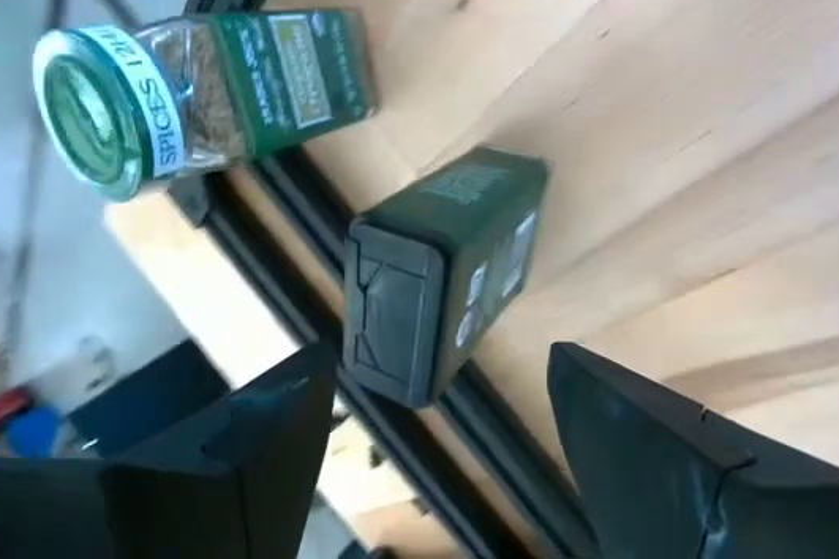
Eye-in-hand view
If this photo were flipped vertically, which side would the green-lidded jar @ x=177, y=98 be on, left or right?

Left.

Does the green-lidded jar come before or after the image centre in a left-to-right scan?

Before.

